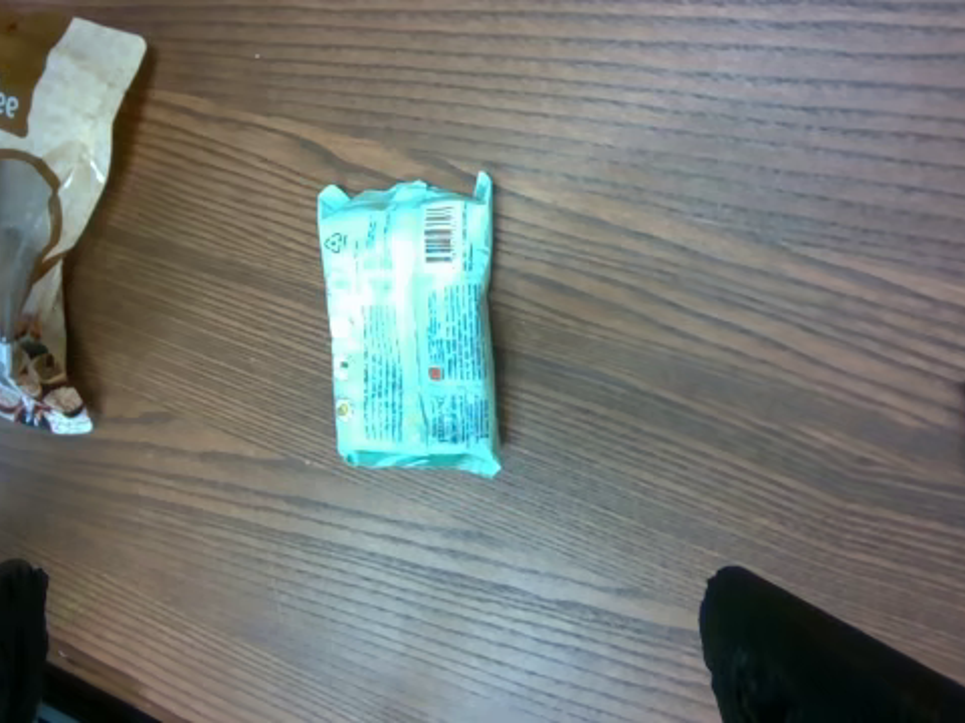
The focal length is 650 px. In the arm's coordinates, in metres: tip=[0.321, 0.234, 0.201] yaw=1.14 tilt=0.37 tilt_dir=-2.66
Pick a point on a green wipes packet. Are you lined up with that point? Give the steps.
Green wipes packet: at (407, 242)
Spot straight below the gripper: (527, 346)
Offset right in the image ≈ -0.050 m
Offset up in the image ≈ 0.045 m
Image right, in the arm's axes = (cos(yaw), sin(yaw)) = (cos(1.14), sin(1.14)) = (0.418, 0.909)
Image up, in the arm's axes = (-sin(yaw), cos(yaw)) = (-0.909, 0.418)
Move = offset right · image right + offset up · image up = -0.050 · (0.418, 0.909) + 0.045 · (-0.909, 0.418) = (-0.062, -0.027) m
Target = tip + move = (0.321, 0.234) + (-0.062, -0.027) = (0.259, 0.207) m
Distance to move = √((-0.062)² + (-0.027)²) = 0.068 m
Lined up (within 0.02 m)? 0.068 ≥ 0.02, so no
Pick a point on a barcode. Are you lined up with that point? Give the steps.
Barcode: at (439, 217)
Spot straight below the gripper: (527, 346)
Offset right in the image ≈ -0.036 m
Offset up in the image ≈ 0.055 m
Image right, in the arm's axes = (cos(yaw), sin(yaw)) = (cos(1.14), sin(1.14)) = (0.418, 0.909)
Image up, in the arm's axes = (-sin(yaw), cos(yaw)) = (-0.909, 0.418)
Move = offset right · image right + offset up · image up = -0.036 · (0.418, 0.909) + 0.055 · (-0.909, 0.418) = (-0.065, -0.010) m
Target = tip + move = (0.321, 0.234) + (-0.065, -0.010) = (0.256, 0.224) m
Distance to move = √((-0.065)² + (-0.010)²) = 0.066 m
Lined up (within 0.02 m)? 0.066 ≥ 0.02, so no
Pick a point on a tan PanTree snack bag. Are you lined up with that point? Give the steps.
Tan PanTree snack bag: at (9, 79)
Spot straight below the gripper: (527, 346)
Offset right in the image ≈ -0.248 m
Offset up in the image ≈ 0.120 m
Image right, in the arm's axes = (cos(yaw), sin(yaw)) = (cos(1.14), sin(1.14)) = (0.418, 0.909)
Image up, in the arm's axes = (-sin(yaw), cos(yaw)) = (-0.909, 0.418)
Move = offset right · image right + offset up · image up = -0.248 · (0.418, 0.909) + 0.120 · (-0.909, 0.418) = (-0.213, -0.175) m
Target = tip + move = (0.321, 0.234) + (-0.213, -0.175) = (0.108, 0.059) m
Distance to move = √((-0.213)² + (-0.175)²) = 0.276 m
Lined up (within 0.02 m)? 0.276 ≥ 0.02, so no
